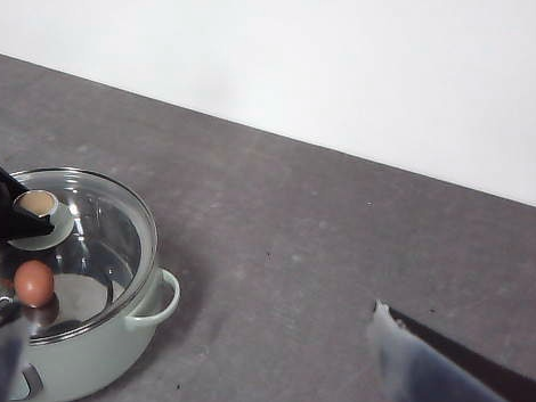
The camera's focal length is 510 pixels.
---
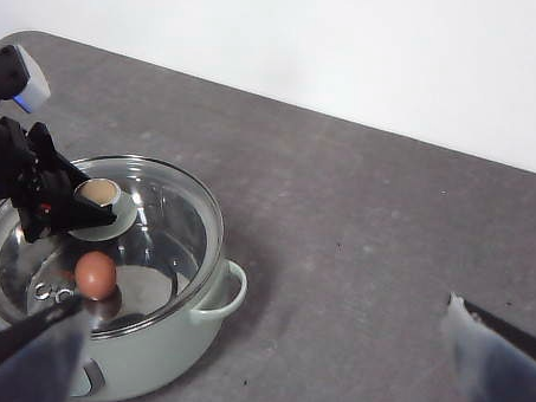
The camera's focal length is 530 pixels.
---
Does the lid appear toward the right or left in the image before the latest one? left
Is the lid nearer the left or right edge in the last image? left
